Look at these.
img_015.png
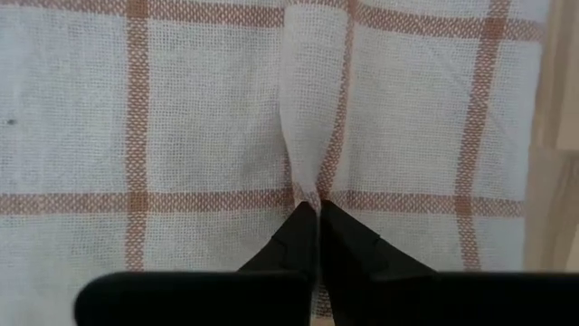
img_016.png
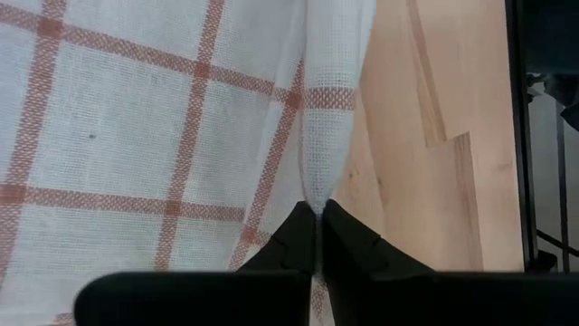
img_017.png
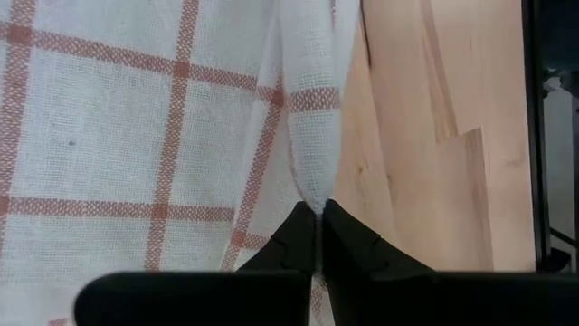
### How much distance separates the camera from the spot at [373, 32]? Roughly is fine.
16cm

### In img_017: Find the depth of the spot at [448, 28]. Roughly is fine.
18cm

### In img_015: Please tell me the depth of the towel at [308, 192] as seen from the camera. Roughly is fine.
11cm

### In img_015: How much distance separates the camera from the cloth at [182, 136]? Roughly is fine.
10cm

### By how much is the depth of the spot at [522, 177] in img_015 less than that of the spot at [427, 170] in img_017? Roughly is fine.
7cm

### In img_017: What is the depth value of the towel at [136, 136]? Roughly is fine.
13cm

